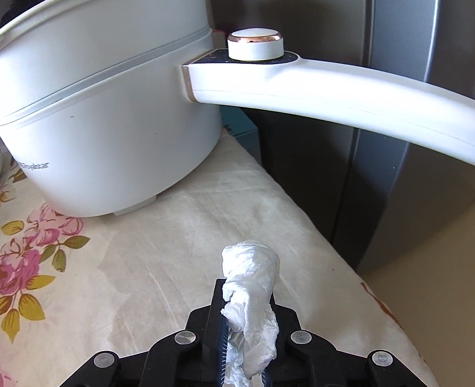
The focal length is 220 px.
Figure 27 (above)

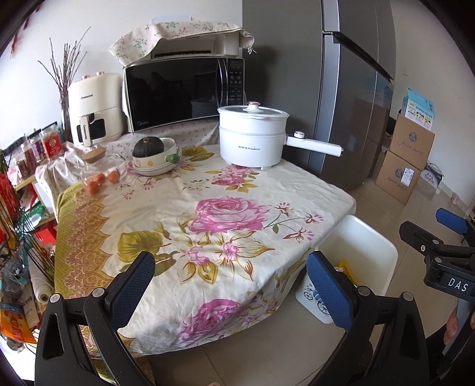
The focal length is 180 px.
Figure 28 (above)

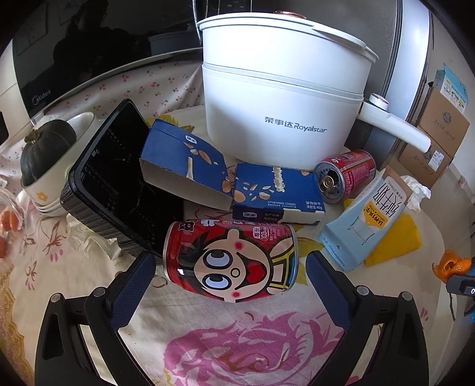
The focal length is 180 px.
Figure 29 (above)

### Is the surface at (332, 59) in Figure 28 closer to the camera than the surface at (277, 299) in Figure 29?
No.

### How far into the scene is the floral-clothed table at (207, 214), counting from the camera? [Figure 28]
16 in.

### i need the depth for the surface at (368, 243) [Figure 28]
17 in.

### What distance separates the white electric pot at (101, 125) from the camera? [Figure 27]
6 in.

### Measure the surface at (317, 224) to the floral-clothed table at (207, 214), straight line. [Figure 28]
10 in.

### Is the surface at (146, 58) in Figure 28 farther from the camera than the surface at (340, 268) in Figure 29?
Yes.

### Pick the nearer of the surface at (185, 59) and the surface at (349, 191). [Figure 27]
The surface at (185, 59).

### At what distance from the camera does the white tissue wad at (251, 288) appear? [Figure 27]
4 in.

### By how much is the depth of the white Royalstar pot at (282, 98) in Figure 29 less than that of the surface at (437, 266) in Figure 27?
10 in.

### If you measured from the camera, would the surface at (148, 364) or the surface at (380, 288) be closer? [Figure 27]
The surface at (148, 364).

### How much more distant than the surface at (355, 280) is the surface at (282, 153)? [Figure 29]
2 in.

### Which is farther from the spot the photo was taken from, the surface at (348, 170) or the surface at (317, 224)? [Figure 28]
The surface at (348, 170).

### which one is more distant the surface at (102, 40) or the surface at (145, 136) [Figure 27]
The surface at (145, 136).

